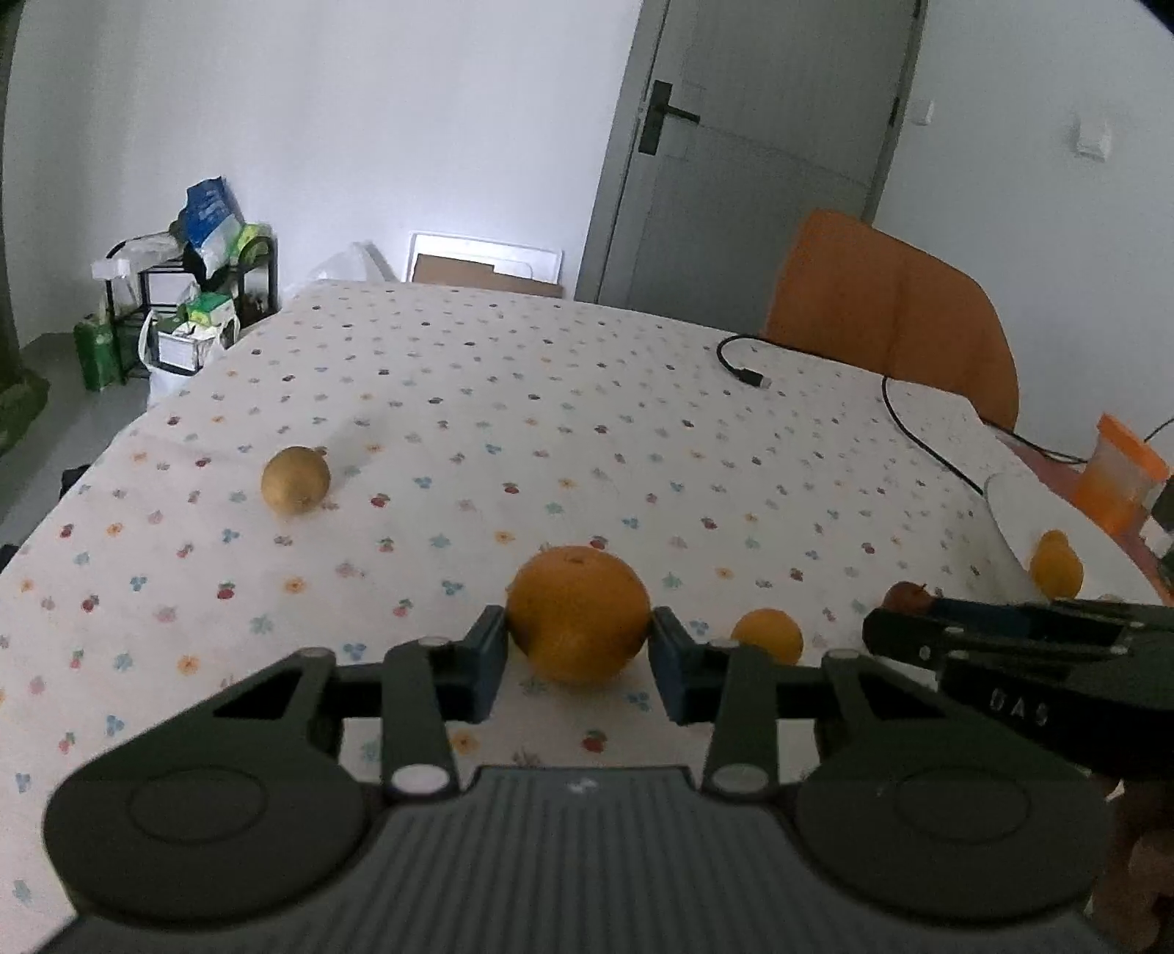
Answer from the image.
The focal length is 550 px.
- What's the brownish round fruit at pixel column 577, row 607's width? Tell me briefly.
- Something like 3.9 cm.
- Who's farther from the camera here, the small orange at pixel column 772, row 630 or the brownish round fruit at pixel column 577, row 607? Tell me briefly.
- The small orange is the more distant one.
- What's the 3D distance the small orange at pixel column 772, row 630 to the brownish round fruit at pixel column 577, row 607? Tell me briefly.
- About 7.1 cm apart.
